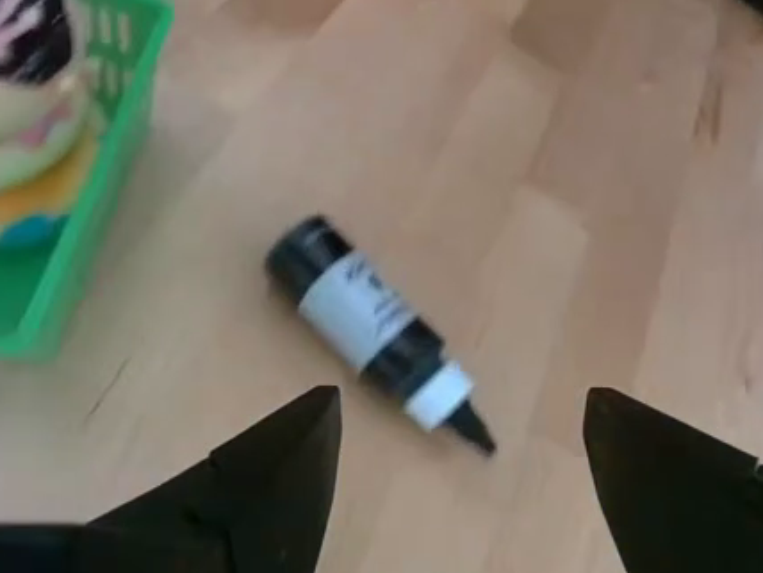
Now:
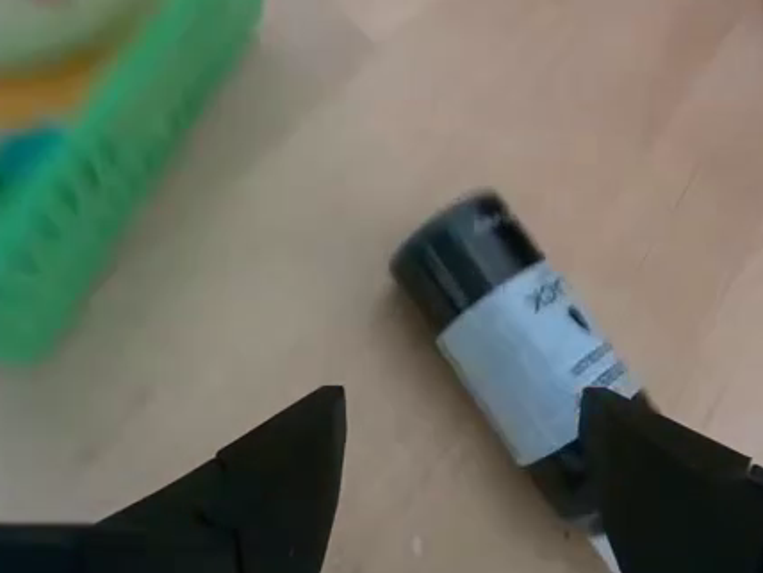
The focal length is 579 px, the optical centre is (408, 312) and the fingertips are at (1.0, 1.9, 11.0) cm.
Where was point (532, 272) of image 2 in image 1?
[345, 258]
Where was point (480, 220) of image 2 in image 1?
[312, 233]
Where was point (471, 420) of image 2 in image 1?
[326, 354]
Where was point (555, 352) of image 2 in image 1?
[361, 303]
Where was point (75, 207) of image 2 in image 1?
[78, 257]
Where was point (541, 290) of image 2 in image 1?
[351, 268]
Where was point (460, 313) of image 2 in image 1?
[307, 289]
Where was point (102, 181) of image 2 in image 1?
[86, 238]
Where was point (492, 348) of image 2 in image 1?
[327, 308]
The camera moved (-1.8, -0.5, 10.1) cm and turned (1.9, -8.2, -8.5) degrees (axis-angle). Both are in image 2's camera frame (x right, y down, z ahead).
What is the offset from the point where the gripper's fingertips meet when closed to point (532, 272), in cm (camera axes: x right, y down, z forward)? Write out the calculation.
Match in image 1: (345, 258)
Lens distortion: small
Without the rotation = (345, 258) rotated by (-1.9, 8.2, 8.5) degrees = (435, 275)
Parallax in x = 435 - 532 = -97 px
Pixels from centre = 435 - 408 = 27 px
Depth = (focal length · move right - pixels from centre · move ahead) / parallax = (579 · (-1.8) - 27 · 10.1) / (-97) = (-1042.2 - 272.7) / (-97) = -1314.9 / (-97) = 13.6 cm
Right of the camera = (x - centre x) · depth / focal length = (532 - 408) · 13.6 / 579 = 2.9 cm
Down from the camera = (y - centre y) · depth / focal length = (272 - 312) · 13.6 / 579 = -0.9 cm
Offset = (right, down, depth) - fingertips = (2.9, -0.9, 13.6) - (1.0, 1.9, 11.0) = (1.9, -2.8, 2.6) cm
Would closing now pinch that exact spot? no
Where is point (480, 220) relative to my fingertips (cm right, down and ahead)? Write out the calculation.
Match in image 1: (312, 233)
Lens distortion: small
Without the rotation = (312, 233) rotated by (-1.9, 8.2, 8.5) degrees = (407, 246)
Parallax in x = 407 - 480 = -73 px
Pixels from centre = 407 - 408 = -1 px
Depth = (focal length · move right - pixels from centre · move ahead) / parallax = (579 · (-1.8) - (-1) · 10.1) / (-73) = (-1042.2 - (-10.1)) / (-73) = -1032.1 / (-73) = 14.1 cm
Right of the camera = (x - centre x) · depth / focal length = (480 - 408) · 14.1 / 579 = 1.8 cm
Down from the camera = (y - centre y) · depth / focal length = (220 - 312) · 14.1 / 579 = -2.2 cm
Offset = (right, down, depth) - fingertips = (1.8, -2.2, 14.1) - (1.0, 1.9, 11.0) = (0.8, -4.1, 3.1) cm
Would closing now pinch that exact spot? no
